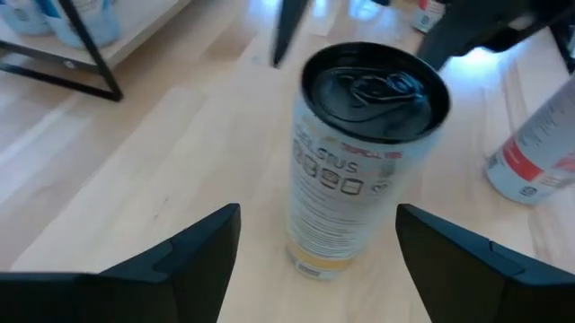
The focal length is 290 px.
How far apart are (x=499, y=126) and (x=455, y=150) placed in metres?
0.072

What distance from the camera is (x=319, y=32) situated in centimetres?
41.1

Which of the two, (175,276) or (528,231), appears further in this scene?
(528,231)

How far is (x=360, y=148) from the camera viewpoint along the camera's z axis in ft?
0.320

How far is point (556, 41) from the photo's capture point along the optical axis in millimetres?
434

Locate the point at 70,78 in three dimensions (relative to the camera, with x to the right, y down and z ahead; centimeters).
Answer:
(-24.8, -9.7, 32.4)

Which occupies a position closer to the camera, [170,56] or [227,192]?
[227,192]

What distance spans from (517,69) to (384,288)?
367 millimetres

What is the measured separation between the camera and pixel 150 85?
12.88 inches

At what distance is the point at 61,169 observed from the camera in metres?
0.255

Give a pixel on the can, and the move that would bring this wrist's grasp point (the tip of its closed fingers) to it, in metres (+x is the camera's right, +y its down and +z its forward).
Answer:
(359,152), offset (0.014, -0.023, -0.011)

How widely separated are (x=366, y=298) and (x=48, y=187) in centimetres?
27.2

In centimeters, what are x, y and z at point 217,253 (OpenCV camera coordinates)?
(-2.0, 2.5, 8.1)

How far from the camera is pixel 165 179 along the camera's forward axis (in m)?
0.255

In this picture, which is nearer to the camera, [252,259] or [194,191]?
[252,259]

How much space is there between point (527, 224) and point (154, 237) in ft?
1.022

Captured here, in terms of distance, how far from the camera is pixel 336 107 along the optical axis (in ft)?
0.339

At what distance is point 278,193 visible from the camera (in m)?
0.254
